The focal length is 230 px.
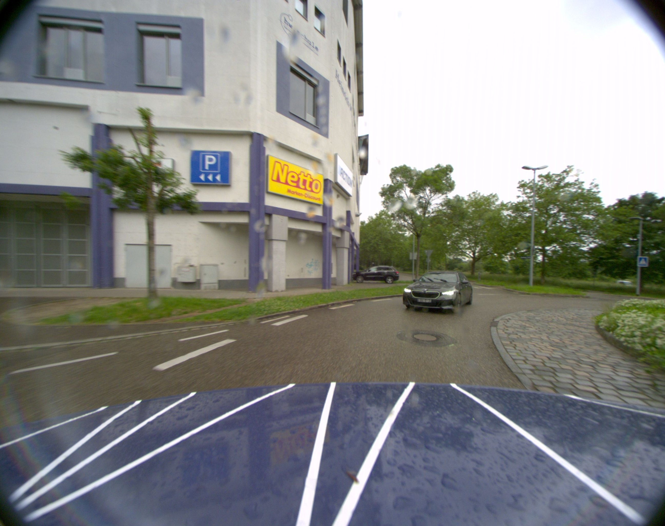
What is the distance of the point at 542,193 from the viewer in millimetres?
23071

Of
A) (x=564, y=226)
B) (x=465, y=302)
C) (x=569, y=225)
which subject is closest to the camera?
(x=465, y=302)

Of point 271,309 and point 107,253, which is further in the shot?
point 107,253

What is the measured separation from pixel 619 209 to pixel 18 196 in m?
45.5

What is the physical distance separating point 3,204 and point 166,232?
9063mm

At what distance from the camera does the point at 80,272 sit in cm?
1277

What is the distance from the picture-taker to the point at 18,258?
40.3 feet

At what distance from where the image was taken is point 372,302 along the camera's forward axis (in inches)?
421

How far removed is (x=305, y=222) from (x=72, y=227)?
12472 mm

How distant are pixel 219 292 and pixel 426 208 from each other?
13900 millimetres

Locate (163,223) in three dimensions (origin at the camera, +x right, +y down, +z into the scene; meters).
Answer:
(-8.25, -2.03, 11.33)

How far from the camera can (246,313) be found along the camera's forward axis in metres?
7.48

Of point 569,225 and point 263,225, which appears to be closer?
point 263,225

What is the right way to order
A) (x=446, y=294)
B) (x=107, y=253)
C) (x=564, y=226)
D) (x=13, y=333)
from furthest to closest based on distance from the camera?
(x=564, y=226), (x=107, y=253), (x=446, y=294), (x=13, y=333)

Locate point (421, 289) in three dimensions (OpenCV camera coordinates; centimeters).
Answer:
(331, 90, 880)

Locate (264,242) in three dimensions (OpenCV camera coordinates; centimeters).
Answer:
(-348, -115, 1166)

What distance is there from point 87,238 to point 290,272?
36.3 ft

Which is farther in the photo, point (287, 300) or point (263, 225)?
point (263, 225)

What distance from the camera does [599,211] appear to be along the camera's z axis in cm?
2379

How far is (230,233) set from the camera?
12.6 m

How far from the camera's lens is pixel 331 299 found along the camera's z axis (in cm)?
1068

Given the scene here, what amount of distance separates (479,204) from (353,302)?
33.2m

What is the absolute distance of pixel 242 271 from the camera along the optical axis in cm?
1318
